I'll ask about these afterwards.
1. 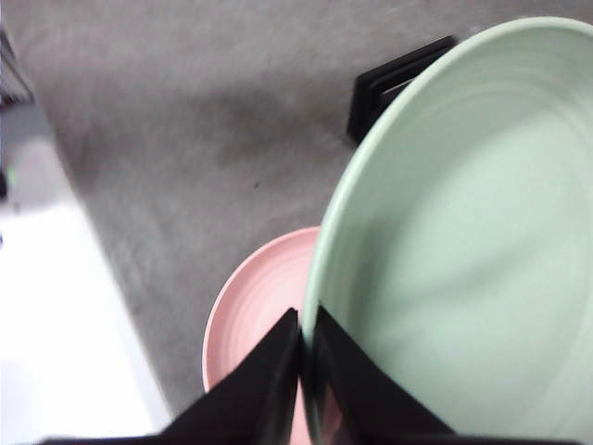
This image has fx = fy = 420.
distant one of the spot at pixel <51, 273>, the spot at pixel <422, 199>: spot at pixel <51, 273>
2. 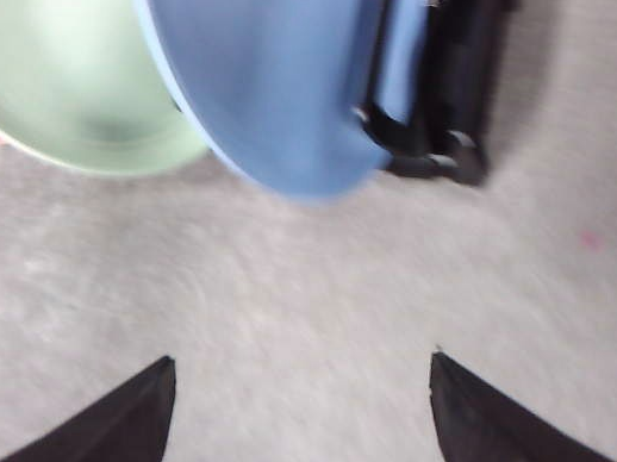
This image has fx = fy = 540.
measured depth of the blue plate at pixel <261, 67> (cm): 24.4
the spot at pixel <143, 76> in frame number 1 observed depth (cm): 48.9
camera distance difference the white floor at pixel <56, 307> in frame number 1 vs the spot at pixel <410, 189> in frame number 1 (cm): 20.8
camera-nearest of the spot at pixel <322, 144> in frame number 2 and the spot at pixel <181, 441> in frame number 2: spot at pixel <322, 144> in frame number 2
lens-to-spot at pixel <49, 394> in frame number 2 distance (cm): 39.2
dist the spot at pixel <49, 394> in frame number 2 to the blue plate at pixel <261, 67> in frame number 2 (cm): 29.7
